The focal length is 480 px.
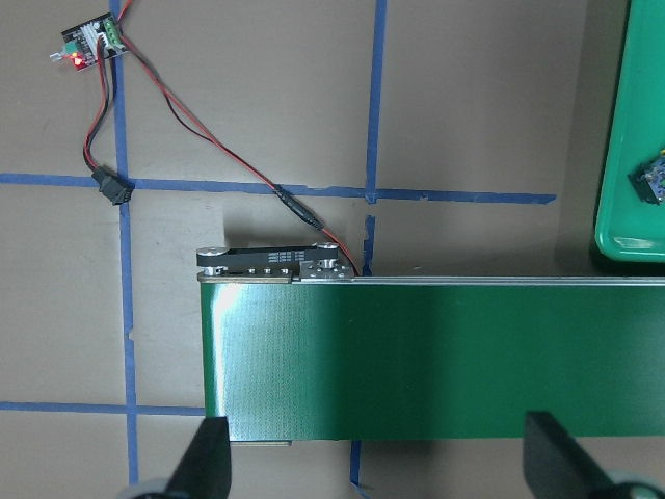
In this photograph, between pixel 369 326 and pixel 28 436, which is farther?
pixel 28 436

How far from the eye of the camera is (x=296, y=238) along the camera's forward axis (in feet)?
1.570

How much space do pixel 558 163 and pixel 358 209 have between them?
0.200 meters

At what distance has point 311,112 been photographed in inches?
17.93

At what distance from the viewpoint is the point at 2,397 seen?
1.654ft

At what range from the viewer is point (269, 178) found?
18.37 inches

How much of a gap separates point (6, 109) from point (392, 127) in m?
0.361

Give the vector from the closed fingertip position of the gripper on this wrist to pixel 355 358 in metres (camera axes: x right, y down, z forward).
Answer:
(0.006, 0.037, 0.266)

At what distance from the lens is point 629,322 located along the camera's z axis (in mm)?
429

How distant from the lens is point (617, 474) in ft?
1.768

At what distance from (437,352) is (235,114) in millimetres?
288

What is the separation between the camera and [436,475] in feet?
1.757

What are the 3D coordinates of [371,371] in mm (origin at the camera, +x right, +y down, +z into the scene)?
(32, 107, 429)

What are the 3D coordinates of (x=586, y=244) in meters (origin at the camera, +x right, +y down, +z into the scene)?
(0.255, -0.007, 0.489)

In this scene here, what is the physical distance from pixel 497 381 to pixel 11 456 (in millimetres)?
513

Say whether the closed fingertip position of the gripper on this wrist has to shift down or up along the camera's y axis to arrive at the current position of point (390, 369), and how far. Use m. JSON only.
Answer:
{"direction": "down", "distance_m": 0.048}

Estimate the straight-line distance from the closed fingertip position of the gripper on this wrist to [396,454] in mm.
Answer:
408

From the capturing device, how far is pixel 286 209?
1.549ft

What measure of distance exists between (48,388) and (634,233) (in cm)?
62.4

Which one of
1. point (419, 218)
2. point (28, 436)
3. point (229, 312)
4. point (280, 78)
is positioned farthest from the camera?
point (28, 436)

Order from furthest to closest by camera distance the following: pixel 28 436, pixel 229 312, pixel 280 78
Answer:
pixel 28 436
pixel 280 78
pixel 229 312

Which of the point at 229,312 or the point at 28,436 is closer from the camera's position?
the point at 229,312

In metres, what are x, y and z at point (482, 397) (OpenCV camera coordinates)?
(0.133, 0.132, 0.436)

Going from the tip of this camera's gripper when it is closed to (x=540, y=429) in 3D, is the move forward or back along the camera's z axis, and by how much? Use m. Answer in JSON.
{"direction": "back", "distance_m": 0.028}

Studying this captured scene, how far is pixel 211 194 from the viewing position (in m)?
0.468

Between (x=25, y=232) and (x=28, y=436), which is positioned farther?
(x=28, y=436)

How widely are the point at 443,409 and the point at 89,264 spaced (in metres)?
0.368
